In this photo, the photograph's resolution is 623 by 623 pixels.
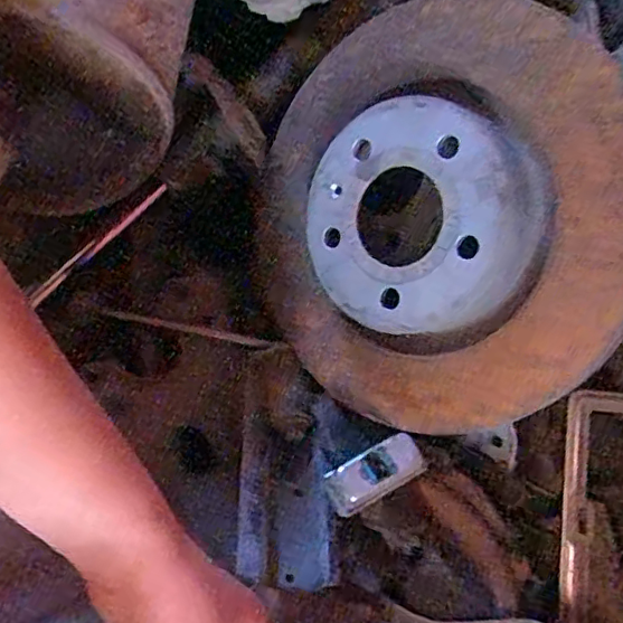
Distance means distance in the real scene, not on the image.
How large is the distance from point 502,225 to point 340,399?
187 mm

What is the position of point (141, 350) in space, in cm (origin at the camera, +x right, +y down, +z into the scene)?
(-15.2, 3.5, 56.3)

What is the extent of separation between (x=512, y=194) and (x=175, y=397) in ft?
1.06

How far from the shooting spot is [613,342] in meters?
0.38

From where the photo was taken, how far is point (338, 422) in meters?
0.49

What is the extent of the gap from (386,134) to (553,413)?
1.087 feet

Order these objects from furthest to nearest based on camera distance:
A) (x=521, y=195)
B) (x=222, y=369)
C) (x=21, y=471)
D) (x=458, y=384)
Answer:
(x=222, y=369) → (x=458, y=384) → (x=521, y=195) → (x=21, y=471)

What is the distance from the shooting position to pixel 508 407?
1.344 feet

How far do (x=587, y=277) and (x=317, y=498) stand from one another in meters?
0.25

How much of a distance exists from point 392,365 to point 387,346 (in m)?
0.02

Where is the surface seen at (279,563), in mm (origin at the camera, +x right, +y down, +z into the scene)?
(-23, 181, 449)

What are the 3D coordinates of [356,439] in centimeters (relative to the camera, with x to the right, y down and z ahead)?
(3.4, 9.7, 47.6)

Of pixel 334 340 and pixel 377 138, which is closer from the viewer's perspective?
pixel 377 138

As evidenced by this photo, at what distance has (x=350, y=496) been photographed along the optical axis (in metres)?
0.44

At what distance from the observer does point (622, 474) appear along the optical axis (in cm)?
51.8

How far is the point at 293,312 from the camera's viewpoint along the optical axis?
0.53 m

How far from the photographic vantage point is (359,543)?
18.29 inches

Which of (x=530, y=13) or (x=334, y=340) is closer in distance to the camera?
(x=530, y=13)

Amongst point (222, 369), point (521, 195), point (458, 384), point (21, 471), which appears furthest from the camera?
point (222, 369)

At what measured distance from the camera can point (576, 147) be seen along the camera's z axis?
372 mm

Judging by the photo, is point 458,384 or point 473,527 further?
point 473,527

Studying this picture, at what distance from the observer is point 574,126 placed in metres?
0.37

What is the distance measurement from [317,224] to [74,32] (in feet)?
0.66
